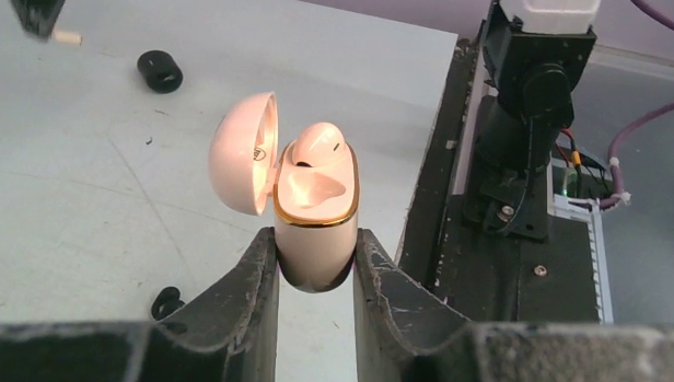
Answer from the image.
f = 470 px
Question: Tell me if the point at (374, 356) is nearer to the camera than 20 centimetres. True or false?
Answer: True

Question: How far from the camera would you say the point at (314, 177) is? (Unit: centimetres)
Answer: Roughly 12.3 centimetres.

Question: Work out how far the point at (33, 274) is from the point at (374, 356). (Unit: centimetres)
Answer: Best guess: 33.6 centimetres.

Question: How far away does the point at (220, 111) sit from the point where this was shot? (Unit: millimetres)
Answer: The depth is 485 millimetres.

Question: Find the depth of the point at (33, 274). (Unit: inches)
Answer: Roughly 13.1 inches.

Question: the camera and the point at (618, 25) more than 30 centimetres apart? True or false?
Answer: True

